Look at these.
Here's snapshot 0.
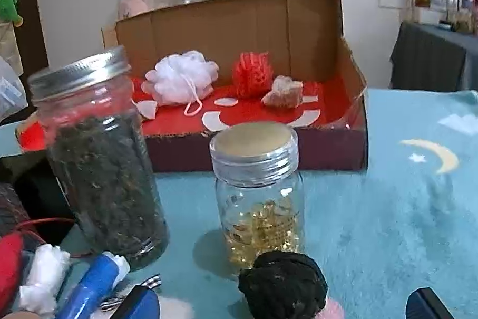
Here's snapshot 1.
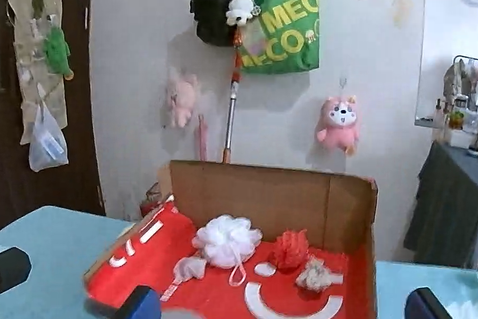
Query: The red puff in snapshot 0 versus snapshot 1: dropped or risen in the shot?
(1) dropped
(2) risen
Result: (2) risen
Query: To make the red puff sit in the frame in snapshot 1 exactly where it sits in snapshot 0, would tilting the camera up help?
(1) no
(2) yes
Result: (1) no
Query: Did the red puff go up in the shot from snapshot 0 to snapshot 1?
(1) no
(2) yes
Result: (1) no
